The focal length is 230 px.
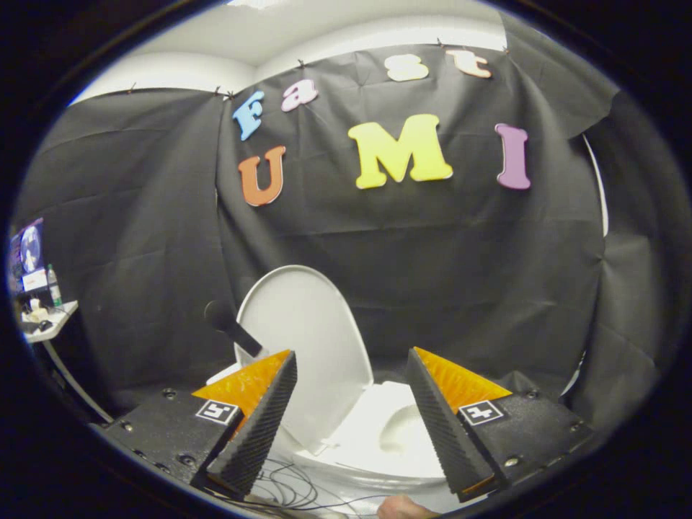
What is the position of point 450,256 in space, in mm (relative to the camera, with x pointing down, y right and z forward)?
(-12, 408, 843)

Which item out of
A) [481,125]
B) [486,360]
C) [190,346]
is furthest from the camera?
[190,346]

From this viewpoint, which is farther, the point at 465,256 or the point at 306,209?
the point at 306,209

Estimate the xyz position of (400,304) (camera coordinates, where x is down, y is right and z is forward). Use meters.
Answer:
(0.228, 0.239, 0.990)

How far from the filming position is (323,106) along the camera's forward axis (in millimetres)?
893

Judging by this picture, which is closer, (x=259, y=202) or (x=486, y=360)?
(x=486, y=360)

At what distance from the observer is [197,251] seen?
113.1 cm

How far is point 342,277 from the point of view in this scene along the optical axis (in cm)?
109.1

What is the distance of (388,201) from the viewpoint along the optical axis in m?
0.895

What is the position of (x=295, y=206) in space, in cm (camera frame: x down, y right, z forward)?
(-30.1, -25.4, 111.0)

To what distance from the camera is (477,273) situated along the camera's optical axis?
0.811 metres

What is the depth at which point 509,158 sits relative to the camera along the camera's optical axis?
615mm

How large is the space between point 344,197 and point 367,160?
0.708 ft

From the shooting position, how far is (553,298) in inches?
25.59

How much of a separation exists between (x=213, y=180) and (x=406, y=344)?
1.491 m

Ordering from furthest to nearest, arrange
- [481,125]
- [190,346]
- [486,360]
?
[190,346] > [486,360] > [481,125]

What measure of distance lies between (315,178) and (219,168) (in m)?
0.671

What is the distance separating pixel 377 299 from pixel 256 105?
1.435 m

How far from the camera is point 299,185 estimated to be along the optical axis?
106.8 cm

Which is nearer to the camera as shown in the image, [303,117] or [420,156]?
[420,156]

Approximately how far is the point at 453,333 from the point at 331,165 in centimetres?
102.6

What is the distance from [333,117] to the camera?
88.9 cm

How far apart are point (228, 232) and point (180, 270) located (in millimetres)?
406
